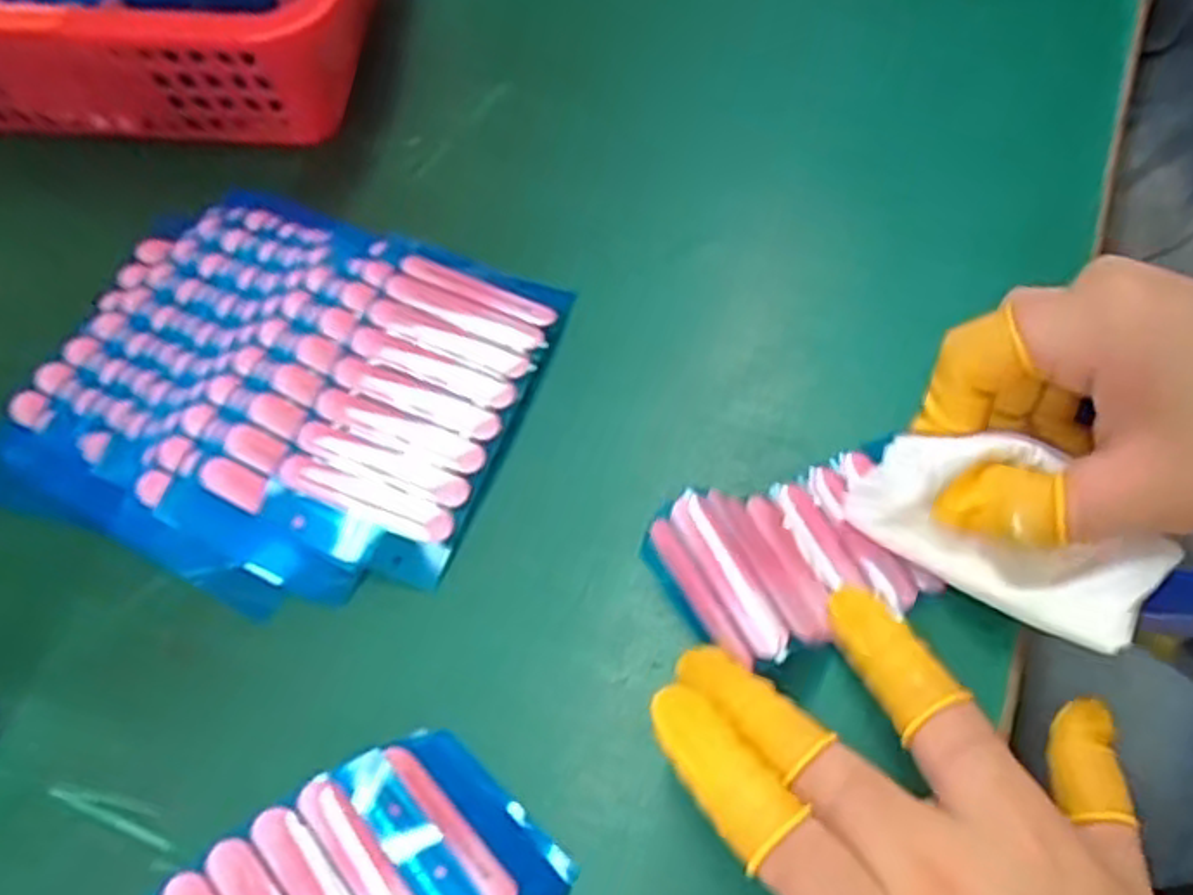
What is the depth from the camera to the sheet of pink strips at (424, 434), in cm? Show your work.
Edge pixels: (470, 263), (364, 566)
True size parallel to the image plane ≈ 9.9 cm
Apparent size = √((470 − 364)² + (566 − 263)²) = 321 px
Focal length ≈ 1020 px
Depth = focal length × true size / apparent size = 1020 × 9.9 / 321 = 31.5 cm
